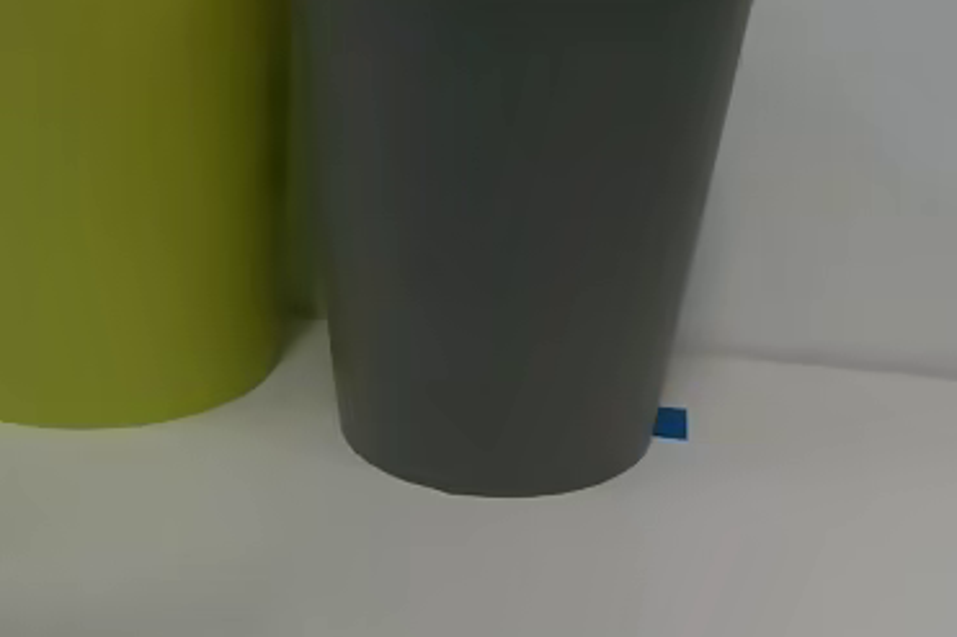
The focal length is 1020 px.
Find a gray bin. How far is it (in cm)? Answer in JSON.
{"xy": [512, 202], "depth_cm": 38.7}
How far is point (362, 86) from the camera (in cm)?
37.7
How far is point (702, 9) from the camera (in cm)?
37.7
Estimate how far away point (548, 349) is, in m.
0.421
